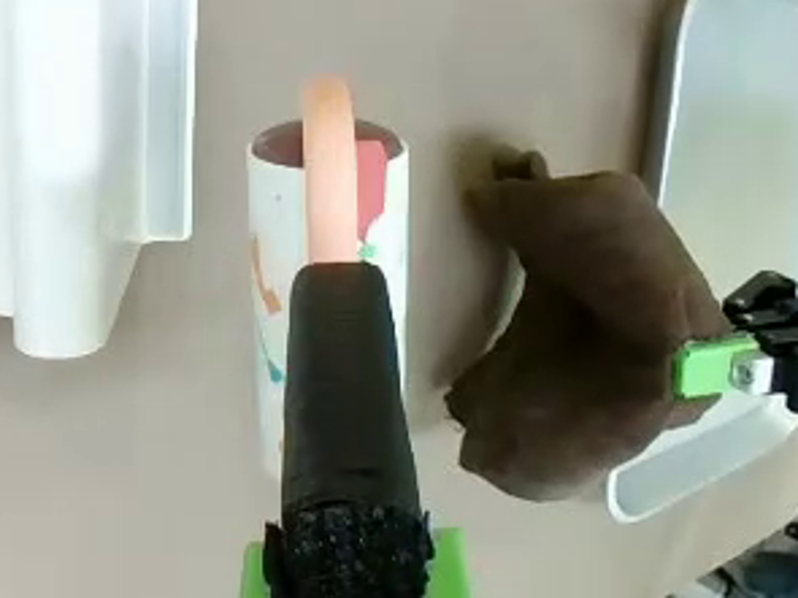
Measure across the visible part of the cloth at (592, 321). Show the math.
Actual size ~ 14.3 cm
Opposite edges: (574, 493), (608, 175)
Apparent size = sqrt((608 - 574)**2 + (493 - 175)**2) = 320 px
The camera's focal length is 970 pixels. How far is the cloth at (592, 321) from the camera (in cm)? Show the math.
Depth = focal length * actual size / apparent size = 970 * 14.3 / 320 = 43.3 cm
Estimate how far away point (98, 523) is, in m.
0.400
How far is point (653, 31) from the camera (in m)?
0.509
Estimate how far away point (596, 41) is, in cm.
48.2
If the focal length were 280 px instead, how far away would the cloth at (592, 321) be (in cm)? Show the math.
Depth = focal length * actual size / apparent size = 280 * 14.3 / 320 = 12.5 cm
